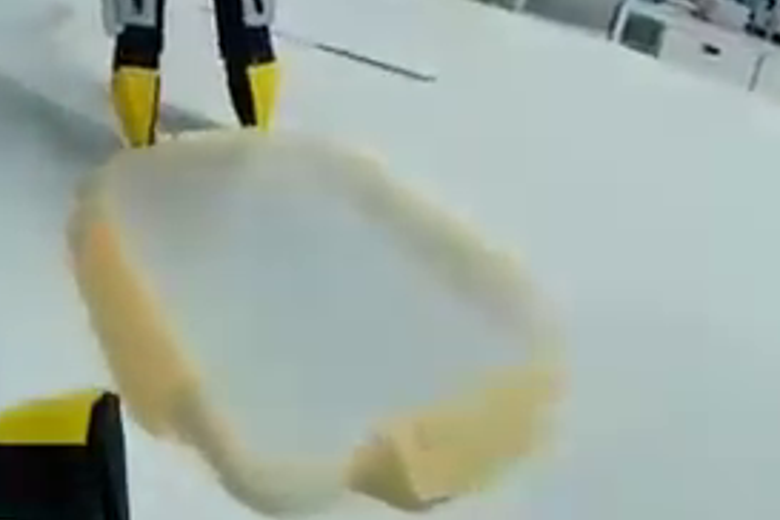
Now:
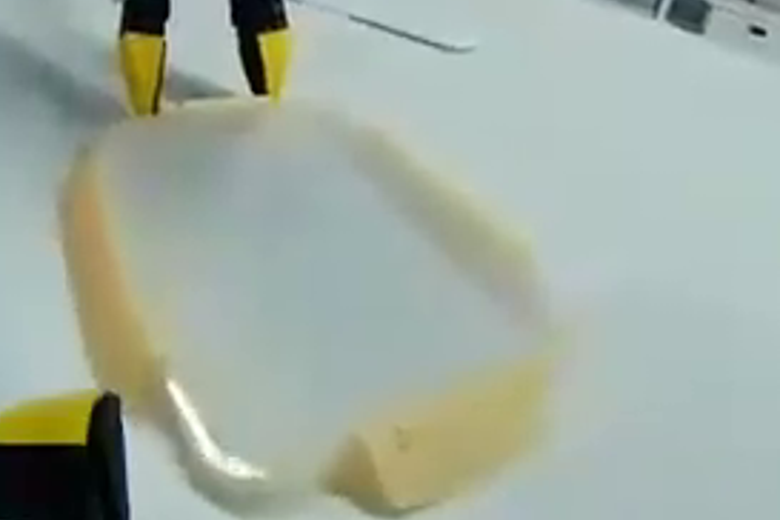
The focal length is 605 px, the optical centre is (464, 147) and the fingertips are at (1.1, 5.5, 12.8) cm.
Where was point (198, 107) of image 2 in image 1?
[191, 138]
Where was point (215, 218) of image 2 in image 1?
[218, 244]
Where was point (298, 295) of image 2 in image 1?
[307, 314]
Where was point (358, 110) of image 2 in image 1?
[344, 139]
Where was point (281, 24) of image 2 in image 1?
[268, 57]
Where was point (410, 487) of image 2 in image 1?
[432, 483]
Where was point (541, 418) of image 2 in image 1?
[543, 426]
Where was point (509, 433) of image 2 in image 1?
[516, 439]
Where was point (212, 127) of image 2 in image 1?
[206, 157]
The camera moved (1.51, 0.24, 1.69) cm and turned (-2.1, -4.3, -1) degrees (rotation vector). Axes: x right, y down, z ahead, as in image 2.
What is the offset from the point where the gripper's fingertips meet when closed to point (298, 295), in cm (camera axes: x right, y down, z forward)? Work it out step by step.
In image 1: (307, 314)
Lens distortion: small
With the camera's turn undone = (307, 314) rotated by (2.1, 4.3, 1) degrees = (353, 286)
Parallax in x = 353 − 298 = 55 px
Pixels from centre = 353 − 464 = -111 px
Depth = (focal length × move right − pixels from centre × move ahead) / parallax = (605 × 1.51 − (-111) × 1.69) / 55 = (913.55 − (-187.59)) / 55 = 1101.14 / 55 = 20.0 cm
Right of the camera ≈ -5.7 cm
Down from the camera ≈ 5.1 cm
Offset = (right, down, depth) − fingertips = (-5.7, 5.1, 20.0) − (1.1, 5.5, 12.8) = (-6.8, -0.4, 7.2) cm
Between the fingers? no
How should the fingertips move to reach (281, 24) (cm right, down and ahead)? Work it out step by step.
In image 1: (268, 57)
Lens distortion: small
With the camera's turn undone = (268, 57) rotated by (2.1, 4.3, 1) degrees = (318, 33)
Parallax in x = 318 − 281 = 37 px
Pixels from centre = 318 − 464 = -146 px
Depth = (focal length × move right − pixels from centre × move ahead) / parallax = (605 × 1.51 − (-146) × 1.69) / 37 = (913.55 − (-246.74)) / 37 = 1160.29 / 37 = 31.4 cm
Right of the camera ≈ -10.0 cm
Down from the camera ≈ -6.7 cm
Offset = (right, down, depth) − fingertips = (-10.0, -6.7, 31.4) − (1.1, 5.5, 12.8) = (-11.1, -12.2, 18.6) cm
Between the fingers? no
